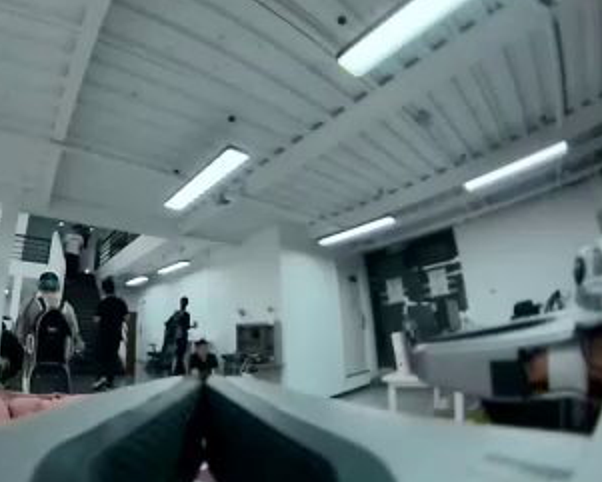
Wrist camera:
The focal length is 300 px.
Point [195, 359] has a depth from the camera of 397 centimetres.
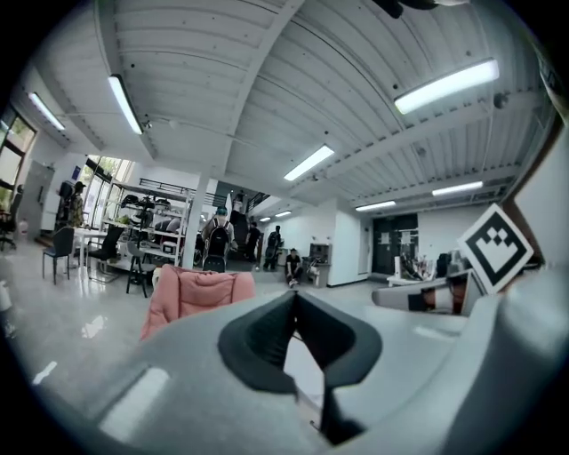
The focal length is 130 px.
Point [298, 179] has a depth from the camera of 329 centimetres.
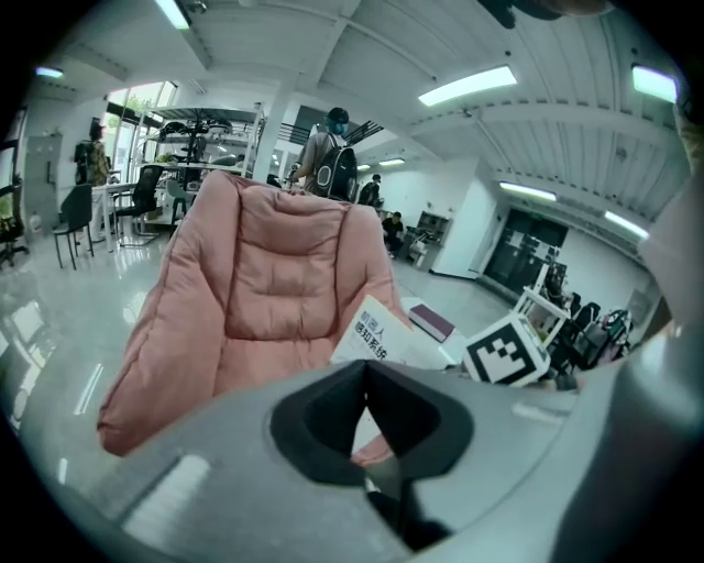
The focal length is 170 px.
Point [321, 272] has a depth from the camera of 55 centimetres.
